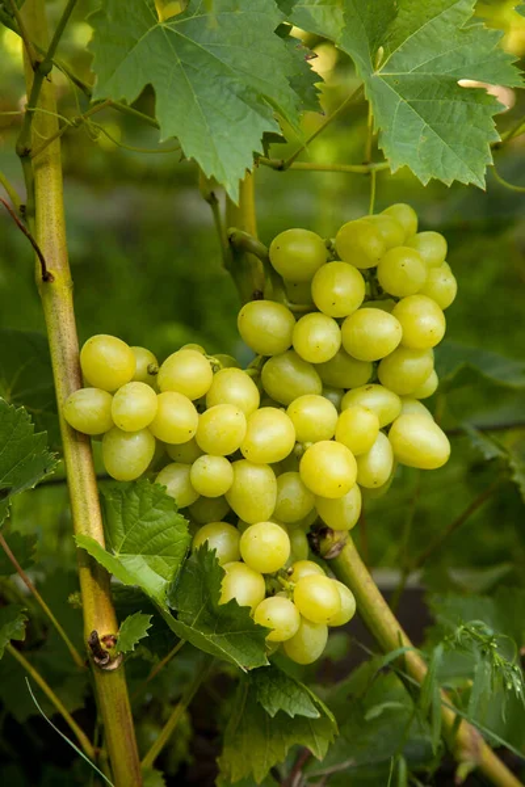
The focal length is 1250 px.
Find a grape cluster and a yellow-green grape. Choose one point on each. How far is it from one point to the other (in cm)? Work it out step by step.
Grape cluster: at (289, 412), depth ≈ 47.7 cm
Yellow-green grape: at (289, 378), depth ≈ 48.4 cm
Gap across the image ≈ 1.3 cm
Depth gap = 48.4 − 47.7 = 0.7 cm
Distance = √(gap across the image² + depth gap²) = √(1.3² + 0.7²) = 1.5 cm
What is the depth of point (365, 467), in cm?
48.8
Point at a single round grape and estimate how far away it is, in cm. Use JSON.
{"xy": [252, 491], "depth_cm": 46.5}
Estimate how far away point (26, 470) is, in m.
0.462
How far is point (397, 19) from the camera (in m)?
0.476
